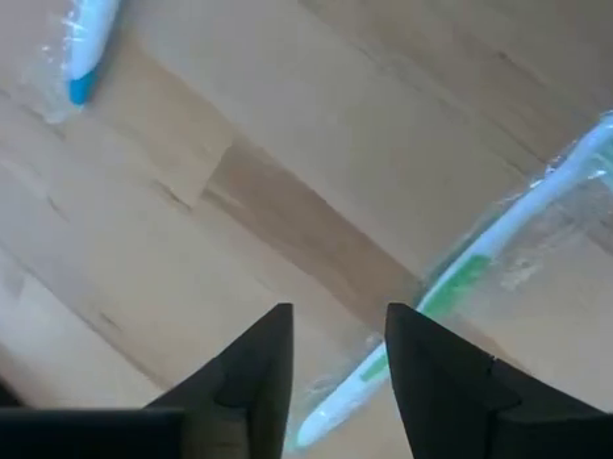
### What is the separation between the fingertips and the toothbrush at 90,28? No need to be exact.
13cm.

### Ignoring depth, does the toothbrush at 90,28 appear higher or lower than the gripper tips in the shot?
Higher.

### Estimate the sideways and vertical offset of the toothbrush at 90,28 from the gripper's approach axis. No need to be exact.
Left: 9cm, up: 8cm.

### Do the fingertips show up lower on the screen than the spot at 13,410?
No.

